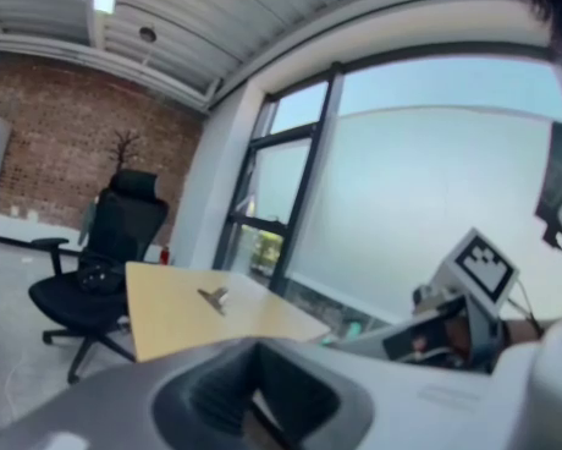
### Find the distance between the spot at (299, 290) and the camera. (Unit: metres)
1.3

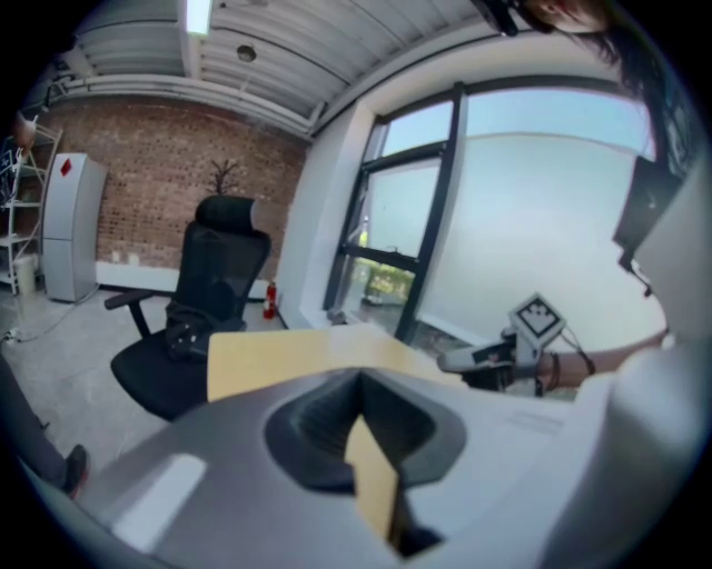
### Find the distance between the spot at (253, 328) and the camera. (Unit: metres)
1.7

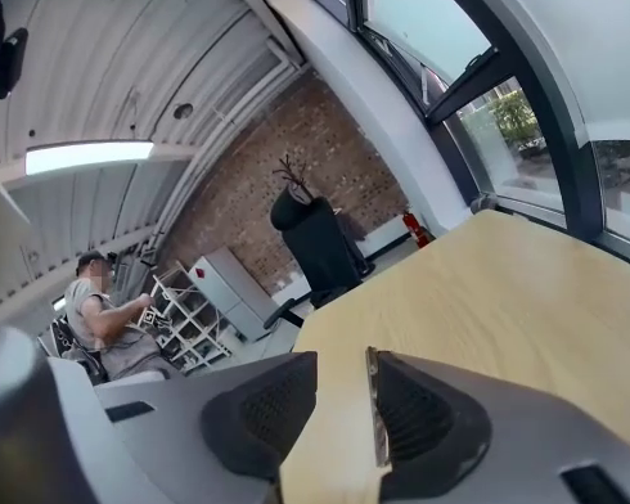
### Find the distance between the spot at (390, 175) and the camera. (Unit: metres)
2.2

